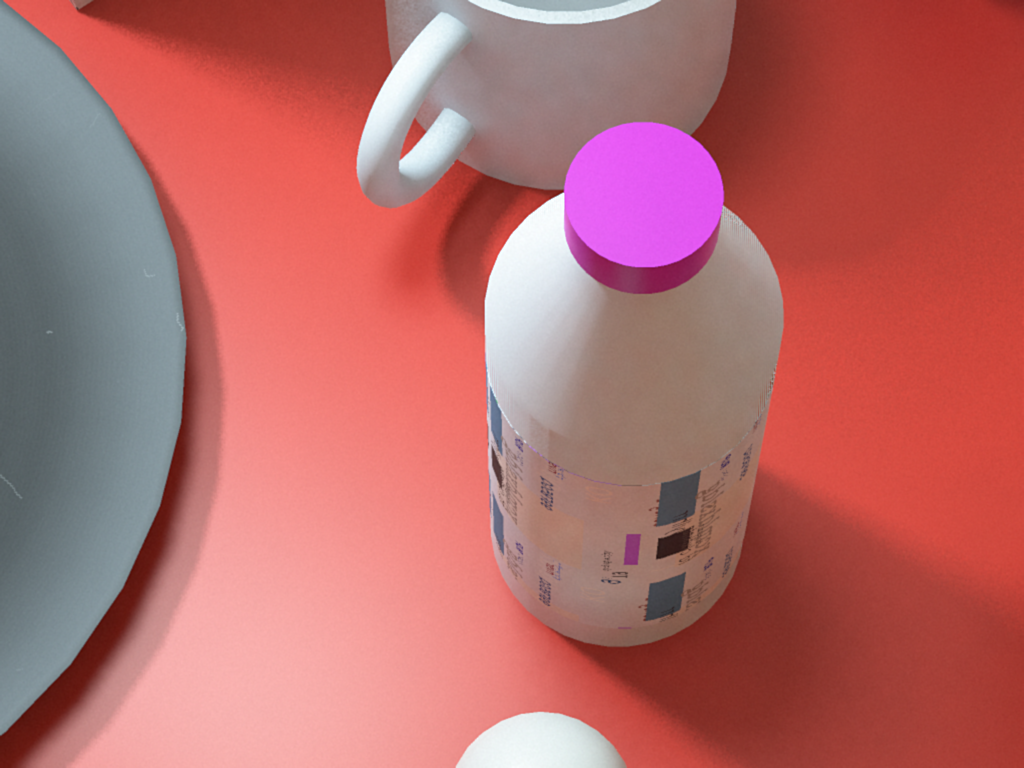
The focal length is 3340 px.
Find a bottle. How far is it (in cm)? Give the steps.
Position in the image: (628, 390)
Edges: (486, 383), (773, 383)
Size in pixels = 773 - 486 = 287 px
True size ≈ 6.0 cm
Distance = focal length * true size / size in pixels = 3340 * 6.0 / 287 = 69.8 cm
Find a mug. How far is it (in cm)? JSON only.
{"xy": [533, 84], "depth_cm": 78.6}
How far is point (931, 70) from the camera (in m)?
0.852
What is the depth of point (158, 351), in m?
0.805
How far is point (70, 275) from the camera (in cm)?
81.9
